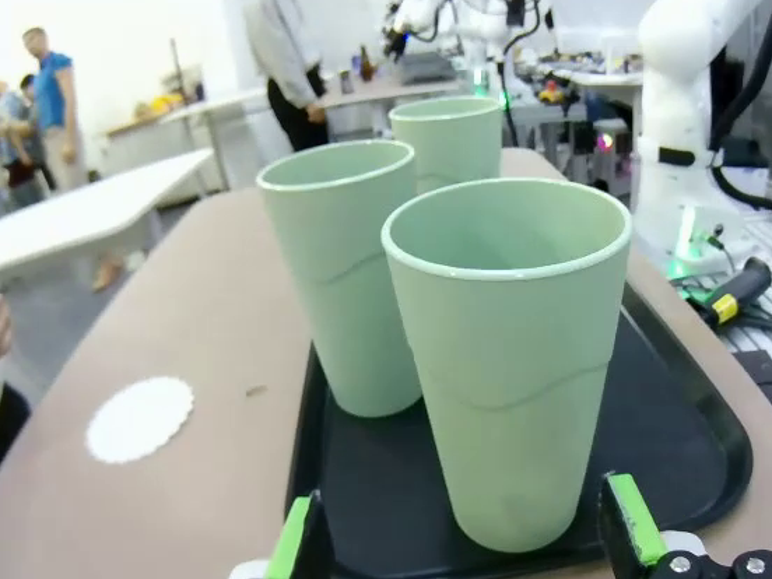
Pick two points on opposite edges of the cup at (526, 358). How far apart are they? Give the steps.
True size ~ 7.1 cm
Opposite edges: (422, 386), (615, 336)
Apparent size = sqrt((615 - 422)**2 + (386 - 336)**2) = 199 px
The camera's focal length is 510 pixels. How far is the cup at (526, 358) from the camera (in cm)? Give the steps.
Distance = focal length * true size / apparent size = 510 * 7.1 / 199 = 18.2 cm
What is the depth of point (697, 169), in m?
0.66
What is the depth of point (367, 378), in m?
0.30
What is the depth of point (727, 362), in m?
0.33
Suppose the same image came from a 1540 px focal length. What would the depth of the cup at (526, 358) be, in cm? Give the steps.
Distance = focal length * true size / apparent size = 1540 * 7.1 / 199 = 54.9 cm
